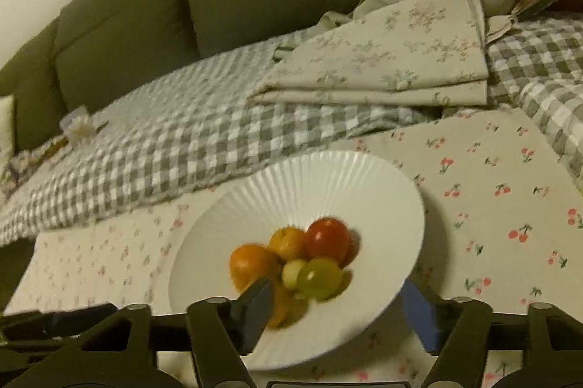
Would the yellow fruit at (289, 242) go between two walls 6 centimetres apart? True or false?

true

